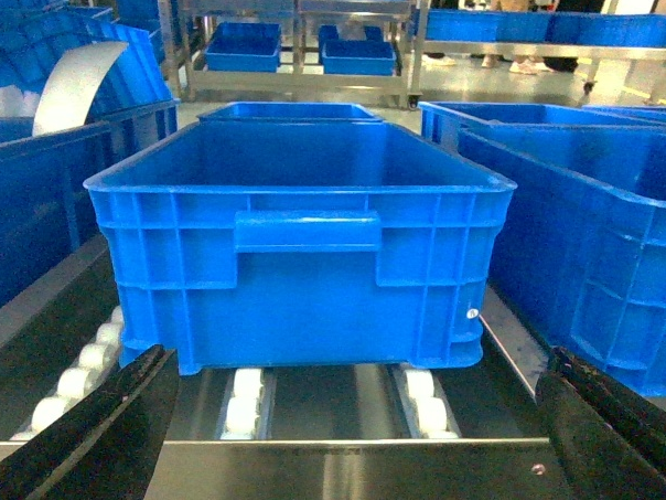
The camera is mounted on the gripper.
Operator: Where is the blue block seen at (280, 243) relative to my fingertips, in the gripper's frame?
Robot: 4 cm left; 9 cm down; 19 cm forward
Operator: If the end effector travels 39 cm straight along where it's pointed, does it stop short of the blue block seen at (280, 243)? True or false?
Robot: False
